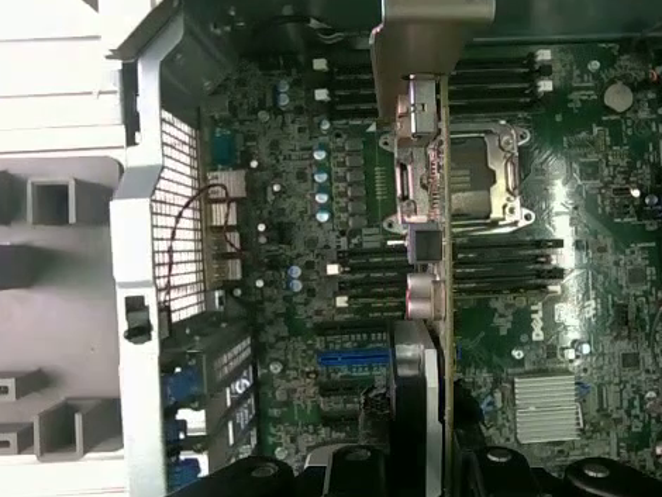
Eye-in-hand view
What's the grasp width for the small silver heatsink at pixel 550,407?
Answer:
45 mm
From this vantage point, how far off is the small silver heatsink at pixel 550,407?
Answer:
The camera is 383 mm from the small silver heatsink at pixel 550,407.
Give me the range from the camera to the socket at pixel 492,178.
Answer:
381 mm, roughly.
